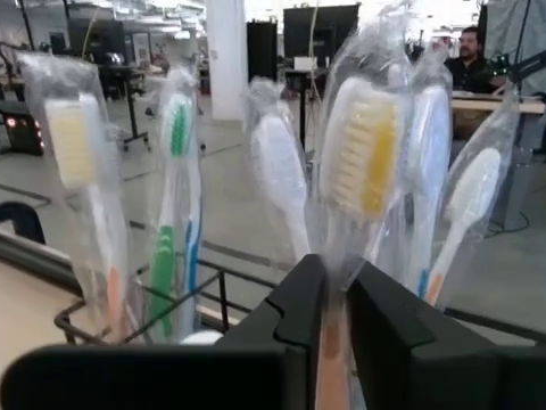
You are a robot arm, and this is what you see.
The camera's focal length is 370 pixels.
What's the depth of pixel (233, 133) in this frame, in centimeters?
522.9 centimeters
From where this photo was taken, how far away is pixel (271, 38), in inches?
223.2 inches
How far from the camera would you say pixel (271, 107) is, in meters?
0.123 meters
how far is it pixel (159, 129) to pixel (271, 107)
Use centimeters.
7.9 centimeters
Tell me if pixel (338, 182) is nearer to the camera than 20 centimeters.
yes
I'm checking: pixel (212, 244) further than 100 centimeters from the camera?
yes
